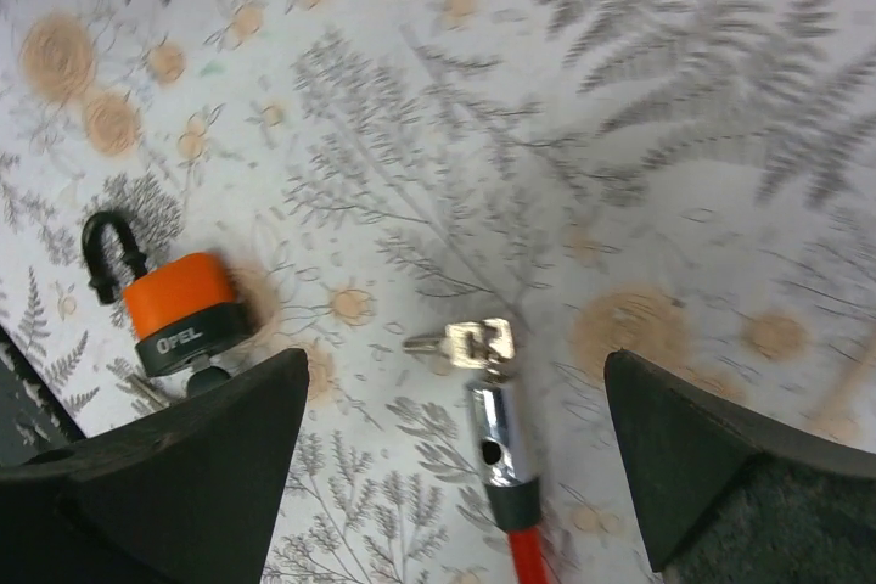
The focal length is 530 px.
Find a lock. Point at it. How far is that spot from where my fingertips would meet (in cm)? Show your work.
Where the fingertips would meet: pixel (455, 362), depth ≈ 14.9 cm
Lock: pixel (183, 304), depth ≈ 22.1 cm
Forward = object depth - fingertip depth = 22.1 - 14.9 = 7.2 cm
Right of the fingertips ≈ -11.6 cm
Down from the fingertips ≈ -1.5 cm
Distance = sqrt(forward^2 + right^2 + down^2) = sqrt(7.2^2 + (-11.6)^2 + (-1.5)^2) = 13.7 cm
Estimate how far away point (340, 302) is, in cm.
23.2
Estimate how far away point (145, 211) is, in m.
0.244
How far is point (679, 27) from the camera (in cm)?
20.0
